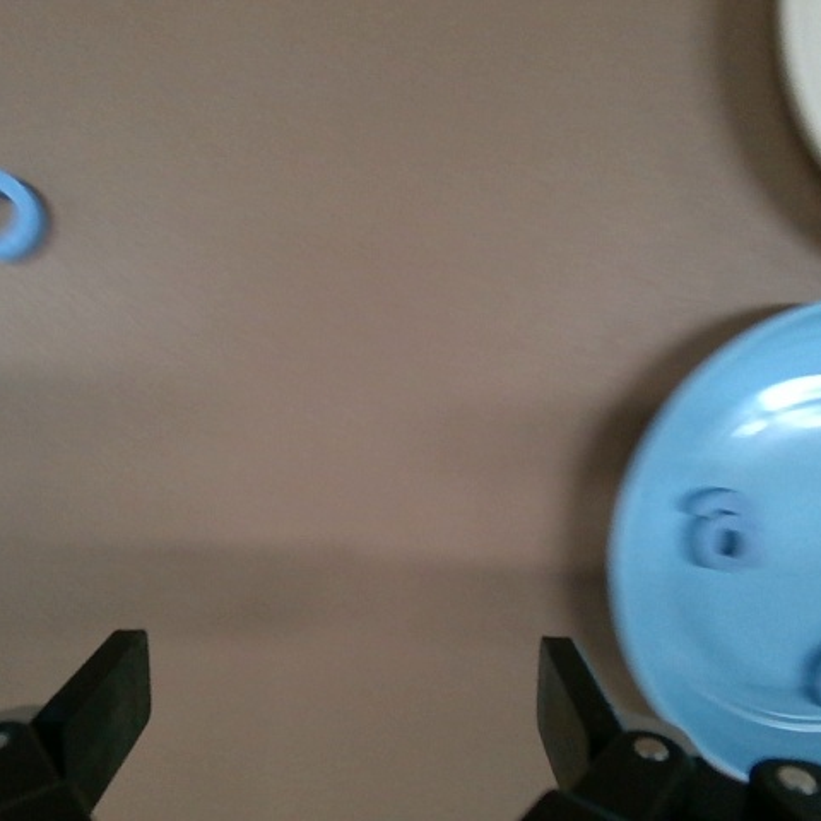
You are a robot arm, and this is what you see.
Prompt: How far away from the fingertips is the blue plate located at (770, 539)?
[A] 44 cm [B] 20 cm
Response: B

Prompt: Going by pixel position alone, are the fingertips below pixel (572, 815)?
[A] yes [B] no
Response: B

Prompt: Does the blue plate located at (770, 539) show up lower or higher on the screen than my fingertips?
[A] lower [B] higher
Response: B

